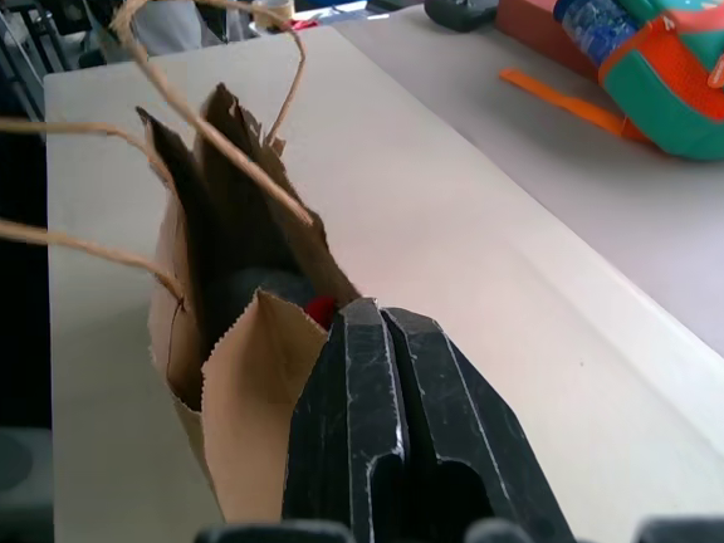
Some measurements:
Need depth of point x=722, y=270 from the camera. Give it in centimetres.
35.7 cm
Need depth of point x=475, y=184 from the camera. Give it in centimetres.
43.3 cm
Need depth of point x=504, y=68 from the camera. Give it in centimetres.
59.3 cm
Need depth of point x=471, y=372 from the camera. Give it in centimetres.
7.1 cm
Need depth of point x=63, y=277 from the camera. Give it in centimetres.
36.0 cm
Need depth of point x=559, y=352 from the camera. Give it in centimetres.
31.2 cm
